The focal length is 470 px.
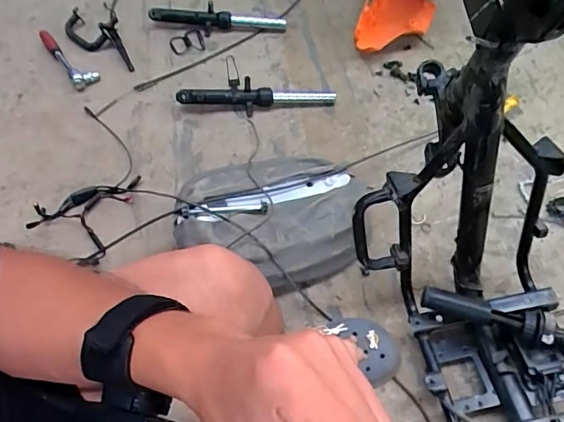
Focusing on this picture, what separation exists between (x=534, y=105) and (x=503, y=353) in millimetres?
591

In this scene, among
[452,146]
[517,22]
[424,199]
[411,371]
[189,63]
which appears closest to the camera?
[517,22]

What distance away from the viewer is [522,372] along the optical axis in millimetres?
701

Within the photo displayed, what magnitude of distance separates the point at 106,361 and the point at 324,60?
932 millimetres

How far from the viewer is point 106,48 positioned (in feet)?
3.471

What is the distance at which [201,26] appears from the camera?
3.479 feet

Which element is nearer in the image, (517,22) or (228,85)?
(517,22)

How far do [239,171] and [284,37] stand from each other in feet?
1.382

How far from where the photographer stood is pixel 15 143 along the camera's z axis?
0.989 meters

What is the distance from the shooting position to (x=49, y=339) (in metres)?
0.300

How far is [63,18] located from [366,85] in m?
0.733

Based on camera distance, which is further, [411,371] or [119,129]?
[119,129]

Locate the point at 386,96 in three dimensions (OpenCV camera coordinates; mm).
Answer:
(235, -257, 1052)

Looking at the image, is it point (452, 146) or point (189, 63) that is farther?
point (189, 63)

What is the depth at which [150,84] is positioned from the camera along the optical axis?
102.3 cm

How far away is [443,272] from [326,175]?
27.5cm

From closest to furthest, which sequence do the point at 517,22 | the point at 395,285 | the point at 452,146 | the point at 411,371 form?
the point at 517,22 < the point at 452,146 < the point at 411,371 < the point at 395,285

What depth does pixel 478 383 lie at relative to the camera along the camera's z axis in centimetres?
74.4

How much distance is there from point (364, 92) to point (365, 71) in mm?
74

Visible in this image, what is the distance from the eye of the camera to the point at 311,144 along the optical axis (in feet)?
3.259

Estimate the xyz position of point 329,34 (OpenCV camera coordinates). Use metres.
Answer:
(0.111, -0.407, 1.081)

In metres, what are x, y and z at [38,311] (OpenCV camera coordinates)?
(-0.157, 0.065, 0.303)

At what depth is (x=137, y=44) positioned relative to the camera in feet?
3.663
